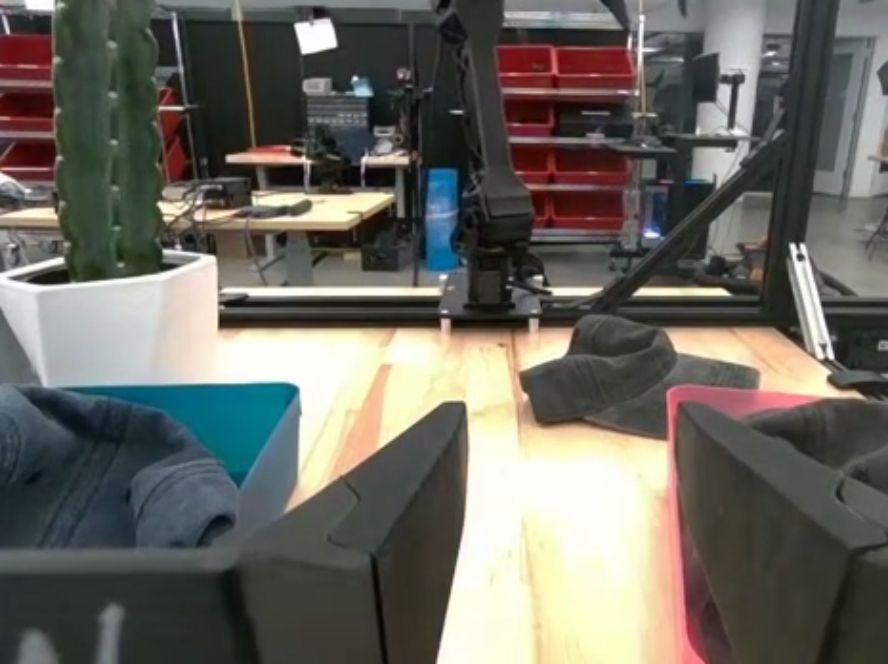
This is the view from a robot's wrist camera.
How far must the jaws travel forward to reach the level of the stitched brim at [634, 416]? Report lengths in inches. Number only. 15.1
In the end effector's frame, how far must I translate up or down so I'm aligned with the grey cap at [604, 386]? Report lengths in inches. down 7.2
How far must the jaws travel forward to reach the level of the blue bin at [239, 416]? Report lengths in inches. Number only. 11.7
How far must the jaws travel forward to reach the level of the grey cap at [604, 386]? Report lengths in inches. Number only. 15.8
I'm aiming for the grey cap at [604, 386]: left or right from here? right
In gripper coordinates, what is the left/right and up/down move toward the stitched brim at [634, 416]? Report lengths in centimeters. right 9.0 / down 20.3
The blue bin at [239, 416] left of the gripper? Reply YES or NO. YES
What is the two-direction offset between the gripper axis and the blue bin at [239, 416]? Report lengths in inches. left 8.4 / down 6.2
